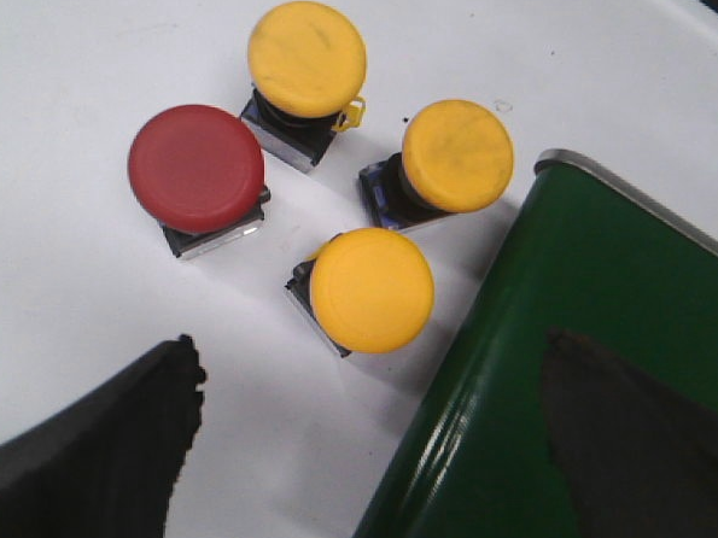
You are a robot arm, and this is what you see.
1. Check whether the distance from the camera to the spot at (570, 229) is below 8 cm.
no
